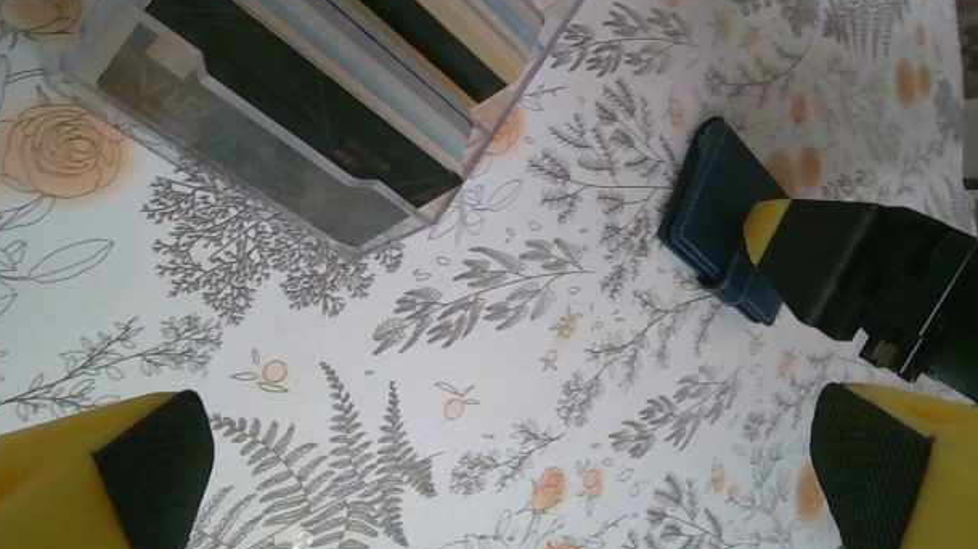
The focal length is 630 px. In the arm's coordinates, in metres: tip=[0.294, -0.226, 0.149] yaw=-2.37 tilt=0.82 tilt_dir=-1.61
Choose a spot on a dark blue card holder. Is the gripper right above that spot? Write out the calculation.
Dark blue card holder: at (723, 178)
Where the gripper would land: (252, 324)
Error right in the image ≈ 0.237 m
Error up in the image ≈ 0.054 m
Image right, in the arm's axes = (cos(yaw), sin(yaw)) = (cos(-2.37), sin(-2.37)) = (-0.717, -0.697)
Image up, in the arm's axes = (-sin(yaw), cos(yaw)) = (0.697, -0.717)
Move = error right · image right + error up · image up = 0.237 · (-0.717, -0.697) + 0.054 · (0.697, -0.717) = (-0.132, -0.204) m
Goal = tip + move = (0.294, -0.226) + (-0.132, -0.204) = (0.162, -0.430) m
Distance to move = √((-0.132)² + (-0.204)²) = 0.243 m
Lined up (within 0.02 m)? 0.243 ≥ 0.02, so no
